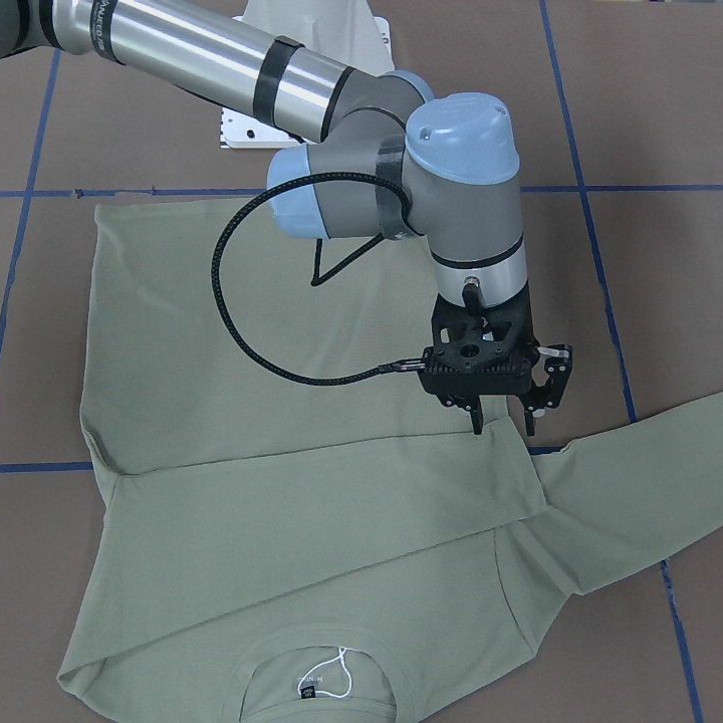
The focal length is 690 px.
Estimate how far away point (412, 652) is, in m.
0.74
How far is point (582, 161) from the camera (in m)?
1.05
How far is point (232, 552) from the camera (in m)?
0.78
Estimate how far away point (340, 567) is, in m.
0.78
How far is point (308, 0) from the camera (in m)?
0.89
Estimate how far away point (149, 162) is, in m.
1.01
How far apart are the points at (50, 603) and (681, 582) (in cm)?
70.3
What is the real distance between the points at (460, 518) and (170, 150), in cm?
66.9
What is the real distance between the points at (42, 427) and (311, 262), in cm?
39.9
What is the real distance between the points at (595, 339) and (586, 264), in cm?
11.8
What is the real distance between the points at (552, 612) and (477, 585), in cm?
8.7
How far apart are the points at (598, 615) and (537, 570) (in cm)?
8.0
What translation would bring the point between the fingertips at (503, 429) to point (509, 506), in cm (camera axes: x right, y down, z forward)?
2.9, 10.0, 10.9
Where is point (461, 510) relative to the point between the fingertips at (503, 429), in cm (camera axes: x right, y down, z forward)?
-2.7, 10.5, 10.7
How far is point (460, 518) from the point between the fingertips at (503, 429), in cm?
15.8
